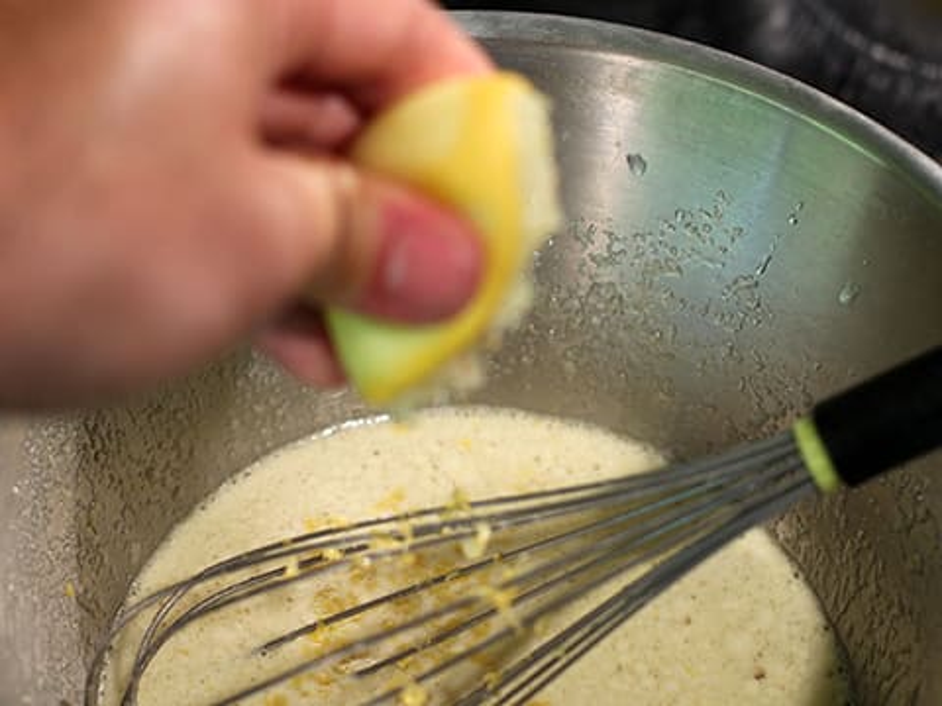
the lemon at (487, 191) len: 6.9 cm
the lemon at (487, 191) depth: 36.3 cm
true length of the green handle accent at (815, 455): 1.9 cm
